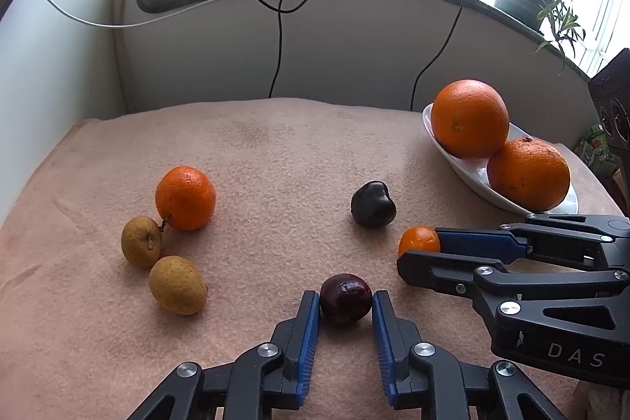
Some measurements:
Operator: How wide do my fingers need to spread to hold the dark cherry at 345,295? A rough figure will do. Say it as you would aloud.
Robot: two centimetres
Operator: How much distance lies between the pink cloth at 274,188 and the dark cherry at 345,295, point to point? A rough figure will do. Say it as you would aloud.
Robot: nine centimetres
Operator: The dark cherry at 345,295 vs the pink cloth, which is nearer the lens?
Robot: the dark cherry
